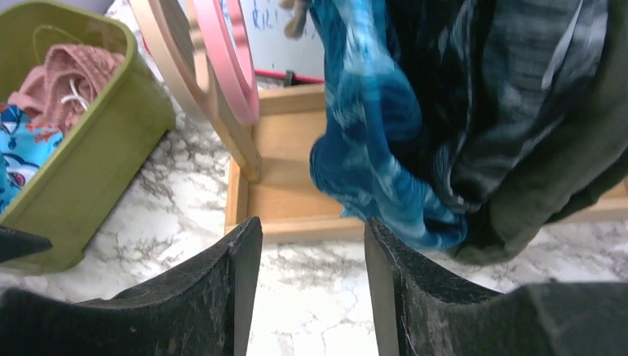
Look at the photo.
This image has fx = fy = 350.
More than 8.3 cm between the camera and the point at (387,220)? yes
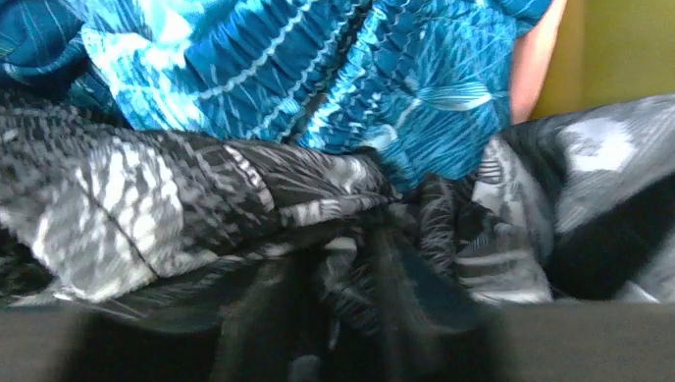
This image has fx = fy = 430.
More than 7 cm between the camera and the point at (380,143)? yes
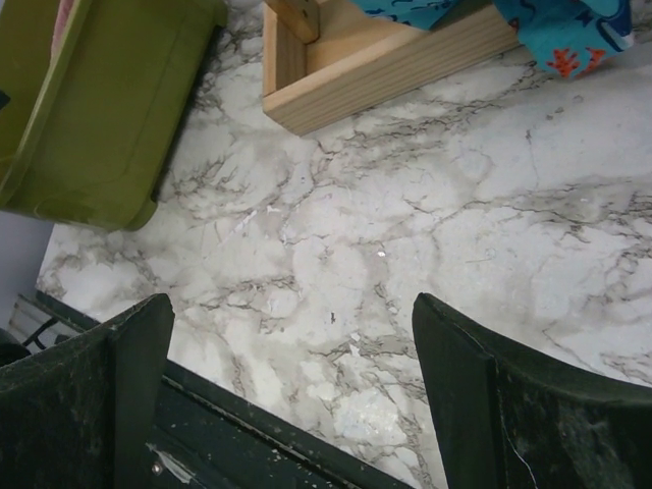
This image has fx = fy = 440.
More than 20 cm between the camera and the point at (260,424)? yes
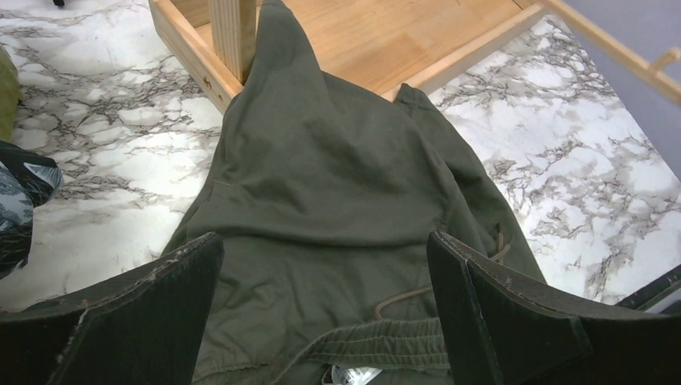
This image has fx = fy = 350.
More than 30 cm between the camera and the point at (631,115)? yes
